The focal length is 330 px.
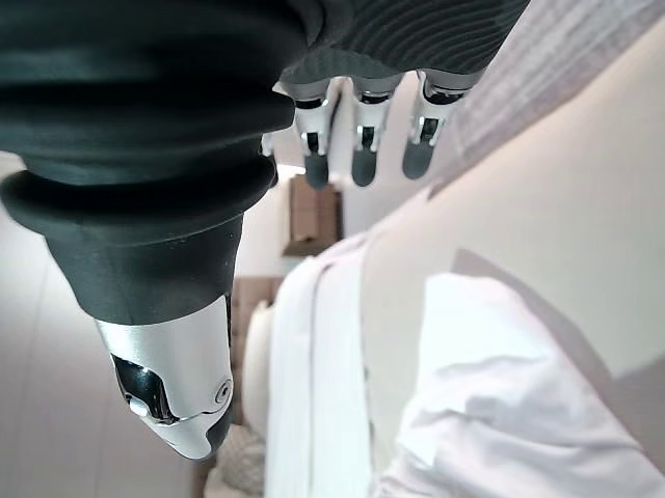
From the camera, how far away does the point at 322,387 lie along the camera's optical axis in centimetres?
86.8

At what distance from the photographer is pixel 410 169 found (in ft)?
0.550

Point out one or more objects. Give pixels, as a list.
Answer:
- garment (519, 416)

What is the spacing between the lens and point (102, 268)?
0.067 metres

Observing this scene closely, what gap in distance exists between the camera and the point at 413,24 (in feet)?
0.253

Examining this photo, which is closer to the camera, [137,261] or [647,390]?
[137,261]

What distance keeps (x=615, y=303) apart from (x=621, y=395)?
0.074 m

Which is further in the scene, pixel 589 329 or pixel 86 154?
pixel 589 329

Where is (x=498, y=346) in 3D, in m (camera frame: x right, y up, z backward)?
(0.174, -0.081, -0.323)

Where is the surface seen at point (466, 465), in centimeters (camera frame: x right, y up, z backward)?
(13.6, -18.8, -30.7)

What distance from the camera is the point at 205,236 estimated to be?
2.79 inches

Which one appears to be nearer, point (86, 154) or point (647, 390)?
point (86, 154)

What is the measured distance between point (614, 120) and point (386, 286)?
374 millimetres

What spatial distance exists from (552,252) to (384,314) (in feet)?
1.008

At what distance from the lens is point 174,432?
0.348 ft

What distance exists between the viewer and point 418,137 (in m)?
0.156

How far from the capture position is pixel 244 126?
62 mm
